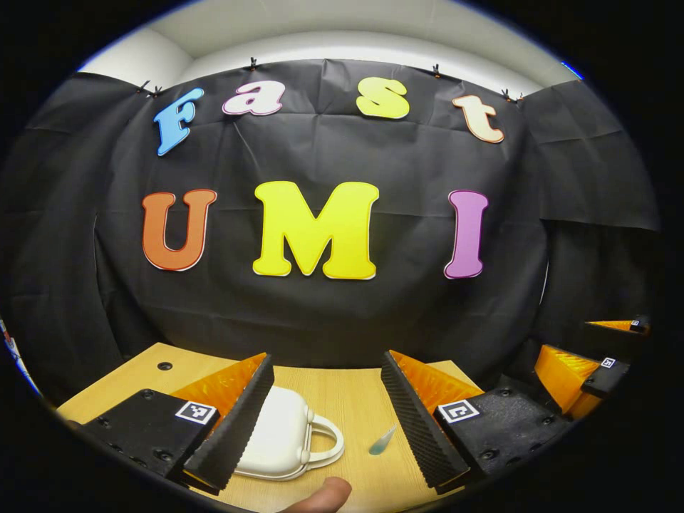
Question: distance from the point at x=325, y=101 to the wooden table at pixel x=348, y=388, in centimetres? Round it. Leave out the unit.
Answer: 99

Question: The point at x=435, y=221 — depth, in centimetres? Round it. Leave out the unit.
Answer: 61

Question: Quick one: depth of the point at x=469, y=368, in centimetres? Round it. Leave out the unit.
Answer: 65

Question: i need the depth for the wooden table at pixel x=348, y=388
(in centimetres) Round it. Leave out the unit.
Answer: 53

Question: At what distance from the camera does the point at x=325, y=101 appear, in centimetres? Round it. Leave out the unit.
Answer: 58

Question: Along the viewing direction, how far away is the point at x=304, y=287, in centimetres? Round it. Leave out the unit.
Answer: 61

